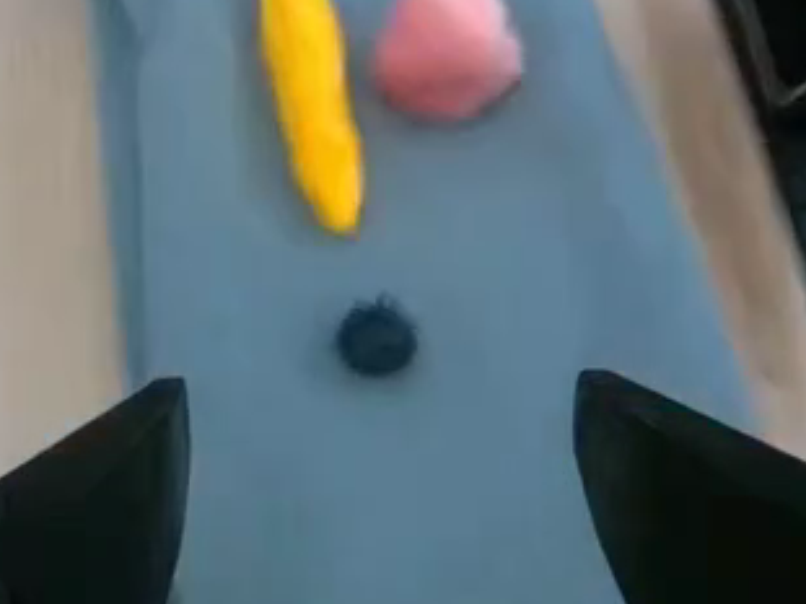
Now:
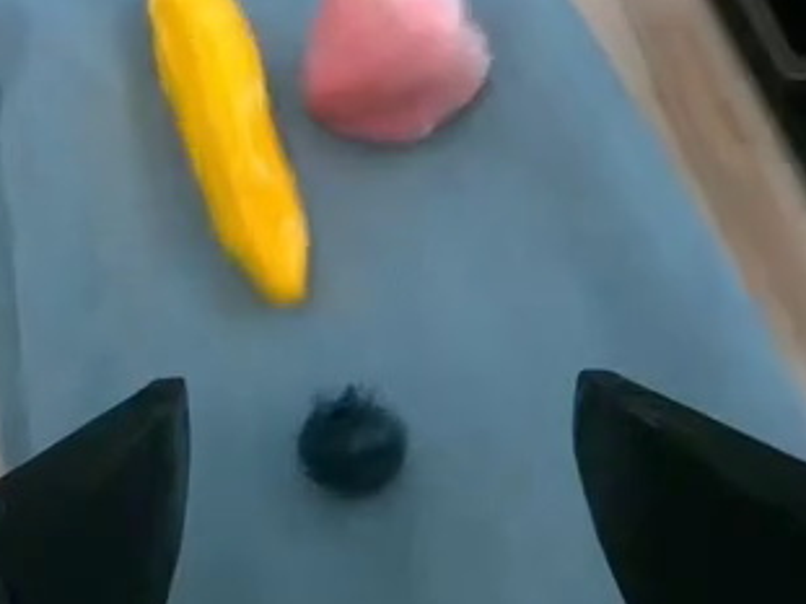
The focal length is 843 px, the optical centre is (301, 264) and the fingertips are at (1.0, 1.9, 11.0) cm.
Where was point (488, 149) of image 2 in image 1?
[514, 134]
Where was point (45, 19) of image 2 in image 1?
out of view
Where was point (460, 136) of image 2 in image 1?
[492, 121]
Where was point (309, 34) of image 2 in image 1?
[382, 28]
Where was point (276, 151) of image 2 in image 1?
[346, 116]
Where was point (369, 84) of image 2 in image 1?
[424, 72]
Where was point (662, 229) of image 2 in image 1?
[646, 215]
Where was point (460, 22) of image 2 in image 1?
[501, 30]
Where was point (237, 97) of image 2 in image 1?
[320, 71]
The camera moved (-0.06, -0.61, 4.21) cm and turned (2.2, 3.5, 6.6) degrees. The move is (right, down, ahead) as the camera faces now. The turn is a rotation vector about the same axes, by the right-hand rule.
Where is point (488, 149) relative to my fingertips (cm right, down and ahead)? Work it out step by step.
Match in image 1: (514, 134)
Lens distortion: small
Without the rotation = (514, 134) rotated by (-2.2, -3.5, -6.6) degrees = (445, 148)
Disparity in x = 445 − 488 = -43 px
Pixels from centre = 445 − 301 = 144 px
Depth = (focal length × move right − pixels from centre × move ahead) / disparity = (843 × (-0.06) − 144 × 4.21) / (-43) = (-50.58 − 606.24) / (-43) = -656.82 / (-43) = 15.3 cm
Right of the camera = (x − centre x) × depth / focal length = (488 − 301) × 15.3 / 843 = 3.4 cm
Down from the camera = (y − centre y) × depth / focal length = (149 − 264) × 15.3 / 843 = -2.1 cm
Offset = (right, down, depth) − fingertips = (3.4, -2.1, 15.3) − (1.0, 1.9, 11.0) = (2.4, -4.0, 4.3) cm
Between the fingers? no
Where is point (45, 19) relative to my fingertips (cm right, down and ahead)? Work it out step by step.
Match in image 1: out of view, so can't triangulate
Depth by eye ≈ 14.5 cm
Right of the camera = (x − centre x) × depth / focal length = (45 − 301) × 14.5 / 843 = -4.4 cm
Down from the camera = (y − centre y) × depth / focal length = (19 − 264) × 14.5 / 843 = -4.2 cm
Offset = (right, down, depth) − fingertips = (-4.4, -4.2, 14.5) − (1.0, 1.9, 11.0) = (-5.4, -6.1, 3.5) cm
Between the fingers? no
